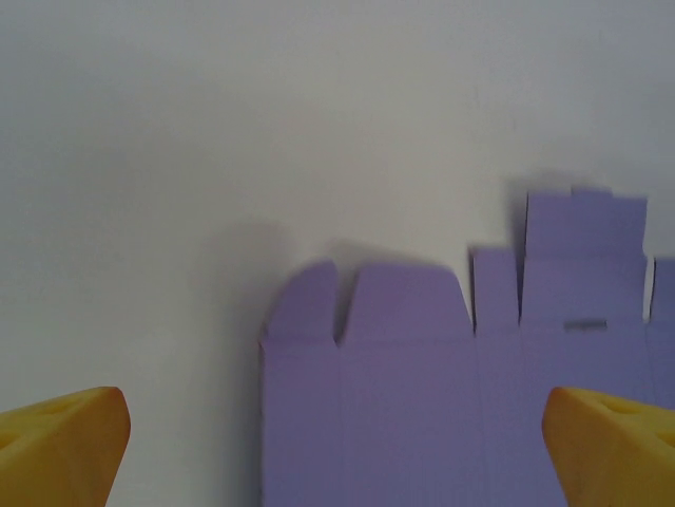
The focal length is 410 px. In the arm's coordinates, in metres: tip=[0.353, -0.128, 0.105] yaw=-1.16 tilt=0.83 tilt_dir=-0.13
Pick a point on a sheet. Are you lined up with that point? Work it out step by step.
Sheet: pixel (422, 392)
Where the gripper would land, going straight down: (233, 380)
Error right in the picture: about 0.098 m
Error up in the picture: about -0.009 m
Picture right, in the arm's axes = (cos(yaw), sin(yaw)) = (cos(-1.16), sin(-1.16)) = (0.399, -0.917)
Picture up, in the arm's axes = (-sin(yaw), cos(yaw)) = (0.917, 0.399)
Move = error right * picture right + error up * picture up = 0.098 * (0.399, -0.917) + (-0.009) * (0.917, 0.399) = (0.031, -0.093) m
New position = tip + move = (0.353, -0.128) + (0.031, -0.093) = (0.384, -0.221) m
Length of the move = sqrt(0.031^2 + (-0.093)^2) = 0.098 m
Lined up (within 0.02 m)? 0.098 >= 0.02, so no
